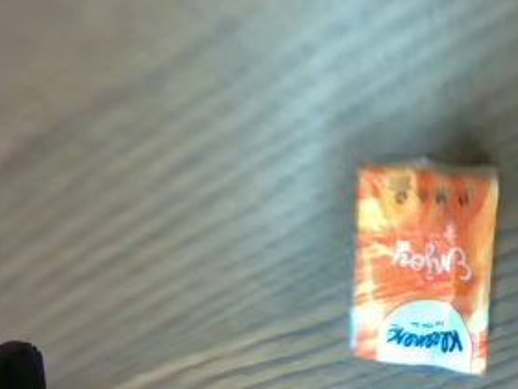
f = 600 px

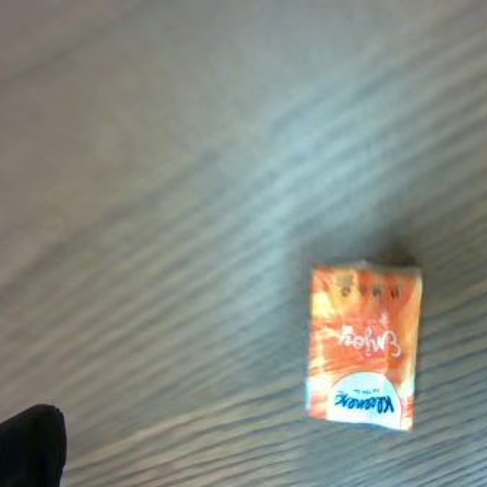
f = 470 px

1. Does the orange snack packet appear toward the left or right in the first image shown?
right
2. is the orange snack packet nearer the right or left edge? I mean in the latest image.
right
